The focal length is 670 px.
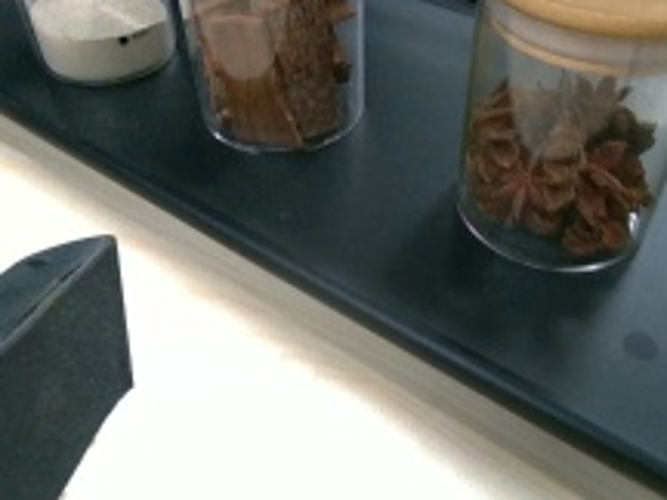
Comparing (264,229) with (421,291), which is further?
(264,229)

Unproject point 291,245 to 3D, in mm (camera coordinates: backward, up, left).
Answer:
(-217, 2, 13)

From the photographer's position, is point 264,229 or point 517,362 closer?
point 517,362

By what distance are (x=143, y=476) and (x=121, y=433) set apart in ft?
0.05

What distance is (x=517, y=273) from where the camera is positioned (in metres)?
0.20

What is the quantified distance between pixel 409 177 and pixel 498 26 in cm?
8.0

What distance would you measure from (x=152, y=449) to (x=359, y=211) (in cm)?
9.8

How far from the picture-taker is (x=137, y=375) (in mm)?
195

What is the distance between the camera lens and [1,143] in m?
0.27

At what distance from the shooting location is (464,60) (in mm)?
290

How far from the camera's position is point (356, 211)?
227mm

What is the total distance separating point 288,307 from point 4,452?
145 millimetres

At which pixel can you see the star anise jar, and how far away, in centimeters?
(588, 94), 16.1 centimeters

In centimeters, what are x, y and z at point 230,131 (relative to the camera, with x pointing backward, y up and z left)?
(-24.9, 4.4, 3.8)

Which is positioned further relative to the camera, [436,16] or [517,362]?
[436,16]

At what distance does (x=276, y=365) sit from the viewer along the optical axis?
0.20m

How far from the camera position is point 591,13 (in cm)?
14.3

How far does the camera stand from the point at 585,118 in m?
0.17
